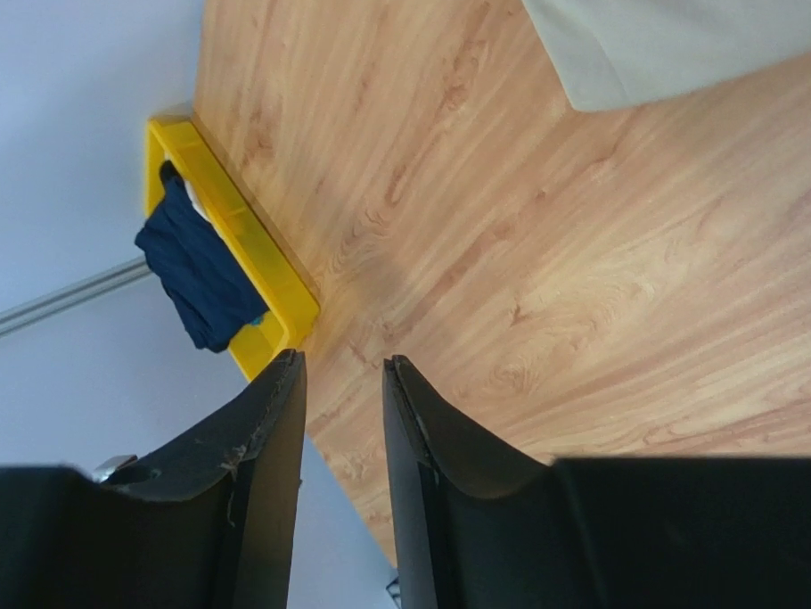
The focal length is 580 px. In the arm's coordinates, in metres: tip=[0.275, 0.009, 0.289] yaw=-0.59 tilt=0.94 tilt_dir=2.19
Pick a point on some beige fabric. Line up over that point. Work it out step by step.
Beige fabric: pixel (653, 30)
Spot straight below the gripper: (770, 130)
Gap right in the picture ≈ -0.043 m
Gap up in the picture ≈ 0.047 m
Picture right, in the arm's axes = (cos(yaw), sin(yaw)) = (cos(-0.59), sin(-0.59)) = (0.831, -0.556)
Picture up, in the arm's axes = (-sin(yaw), cos(yaw)) = (0.556, 0.831)
Move = gap right × picture right + gap up × picture up = -0.043 × (0.831, -0.556) + 0.047 × (0.556, 0.831) = (-0.010, 0.063) m
Target = tip + move = (0.275, 0.009) + (-0.010, 0.063) = (0.265, 0.072) m
Distance to move = √((-0.010)² + 0.063²) = 0.064 m
Already lined up (within 0.02 m)? 0.064 ≥ 0.02, so no
